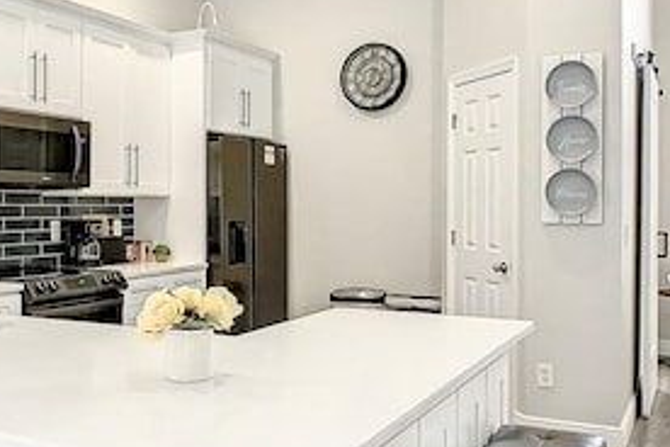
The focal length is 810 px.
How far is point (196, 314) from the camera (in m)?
1.65
